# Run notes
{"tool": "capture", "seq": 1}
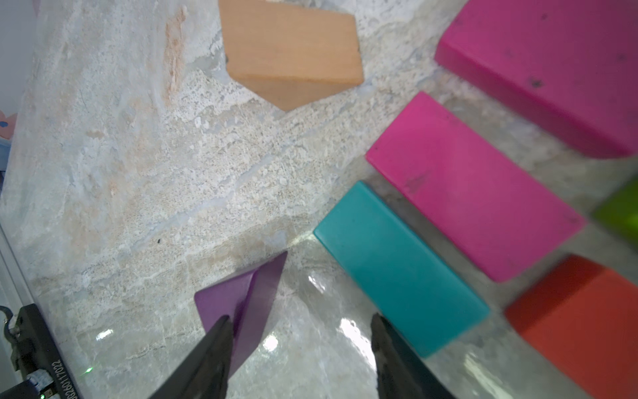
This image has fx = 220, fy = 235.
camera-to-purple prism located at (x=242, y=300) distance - 9.6 centimeters.
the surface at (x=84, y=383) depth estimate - 21.5 centimeters.
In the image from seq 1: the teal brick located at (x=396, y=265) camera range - 8.5 centimeters.
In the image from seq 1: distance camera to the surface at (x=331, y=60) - 9.3 centimeters.
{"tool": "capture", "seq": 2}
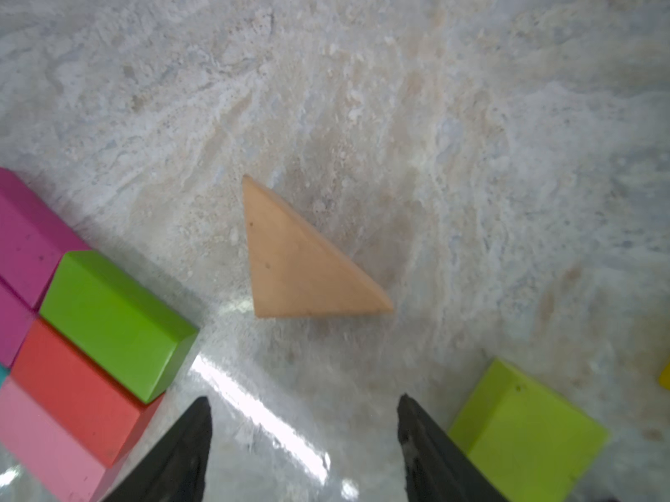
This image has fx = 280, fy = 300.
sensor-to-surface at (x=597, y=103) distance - 10.2 centimeters.
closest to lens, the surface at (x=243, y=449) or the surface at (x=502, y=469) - The surface at (x=502, y=469).
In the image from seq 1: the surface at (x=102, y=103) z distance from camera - 18.4 centimeters.
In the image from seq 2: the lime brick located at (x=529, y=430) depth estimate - 9.4 centimeters.
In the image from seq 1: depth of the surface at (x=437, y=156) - 7.7 centimeters.
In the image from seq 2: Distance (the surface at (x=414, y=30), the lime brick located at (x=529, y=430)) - 13.1 centimeters.
